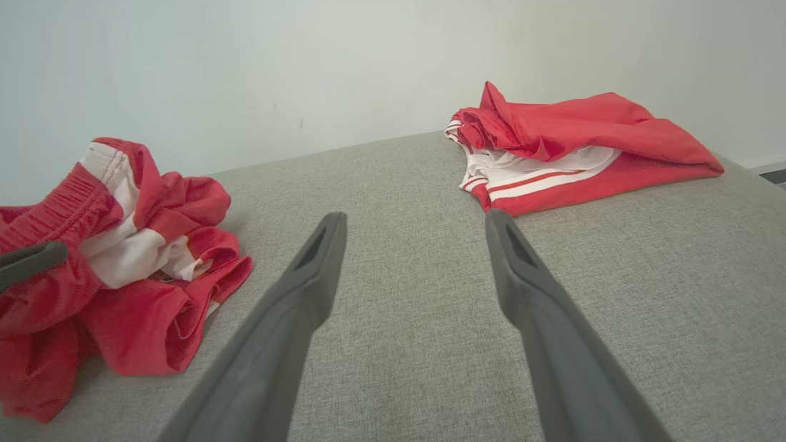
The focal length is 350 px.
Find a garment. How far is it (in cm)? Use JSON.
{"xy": [119, 304], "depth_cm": 20.5}
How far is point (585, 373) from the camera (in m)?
0.062
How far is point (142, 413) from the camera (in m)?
0.181
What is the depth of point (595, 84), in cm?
64.0
